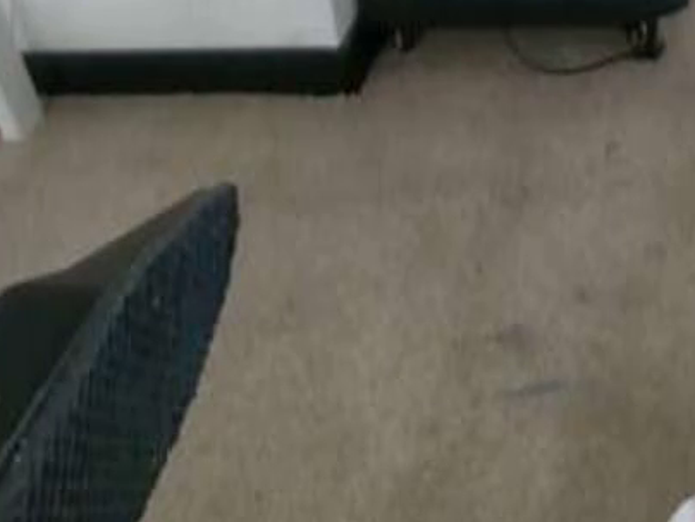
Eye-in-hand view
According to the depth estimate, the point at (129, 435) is 3.7 in from the camera.
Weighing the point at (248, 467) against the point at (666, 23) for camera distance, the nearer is the point at (248, 467).
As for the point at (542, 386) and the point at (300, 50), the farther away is the point at (300, 50).
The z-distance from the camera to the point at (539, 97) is 36.8 in.
